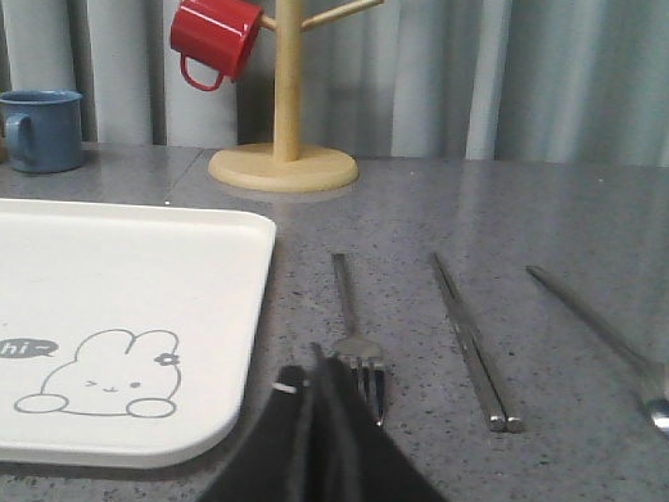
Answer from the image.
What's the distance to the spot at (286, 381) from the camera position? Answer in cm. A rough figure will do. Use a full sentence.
The distance from the camera to the spot at (286, 381) is 11 cm.
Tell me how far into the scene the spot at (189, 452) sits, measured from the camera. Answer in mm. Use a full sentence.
Measured from the camera, the spot at (189, 452) is 232 mm away.
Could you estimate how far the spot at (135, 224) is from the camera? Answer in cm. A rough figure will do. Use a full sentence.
The spot at (135, 224) appears at a camera distance of 46 cm.
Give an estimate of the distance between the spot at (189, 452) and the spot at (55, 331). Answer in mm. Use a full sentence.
The straight-line distance between the spot at (189, 452) and the spot at (55, 331) is 128 mm.
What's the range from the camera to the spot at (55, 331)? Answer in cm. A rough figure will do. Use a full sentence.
In this image, the depth of the spot at (55, 331) is roughly 32 cm.
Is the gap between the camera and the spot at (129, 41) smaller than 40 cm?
Nope
